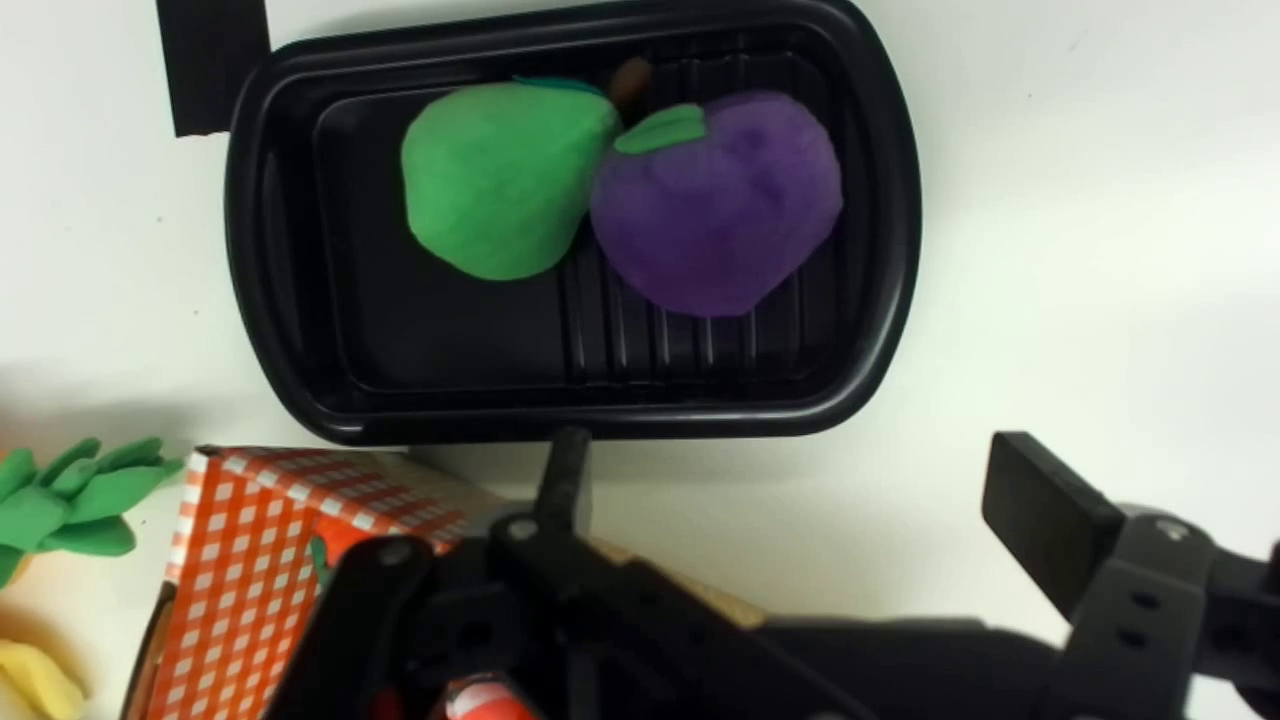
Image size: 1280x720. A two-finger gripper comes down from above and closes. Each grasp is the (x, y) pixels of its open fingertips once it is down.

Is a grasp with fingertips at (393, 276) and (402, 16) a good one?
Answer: No

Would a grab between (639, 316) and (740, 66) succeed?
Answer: Yes

